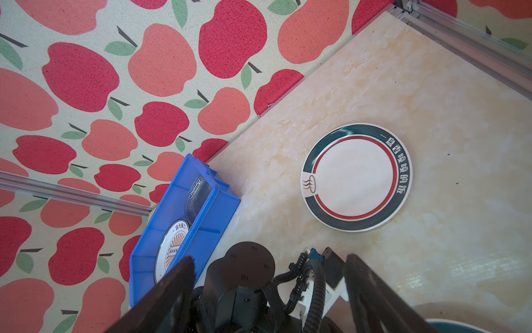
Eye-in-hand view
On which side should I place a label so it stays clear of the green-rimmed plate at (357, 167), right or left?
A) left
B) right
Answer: A)
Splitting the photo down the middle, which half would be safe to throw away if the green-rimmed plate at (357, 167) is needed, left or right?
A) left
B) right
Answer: A)
